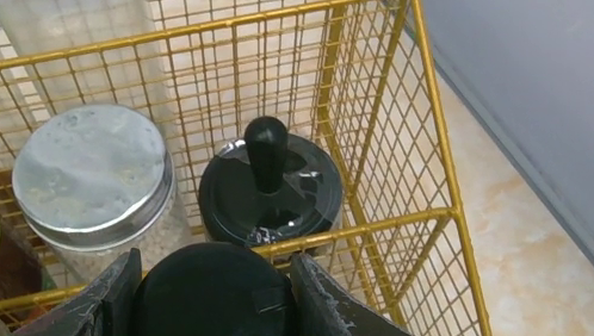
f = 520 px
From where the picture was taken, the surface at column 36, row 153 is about 179 millimetres away.
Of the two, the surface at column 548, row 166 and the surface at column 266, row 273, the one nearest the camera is the surface at column 266, row 273.
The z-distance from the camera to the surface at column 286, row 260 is 215 millimetres.
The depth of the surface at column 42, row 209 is 168 millimetres.
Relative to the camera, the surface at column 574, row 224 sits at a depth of 425 millimetres.
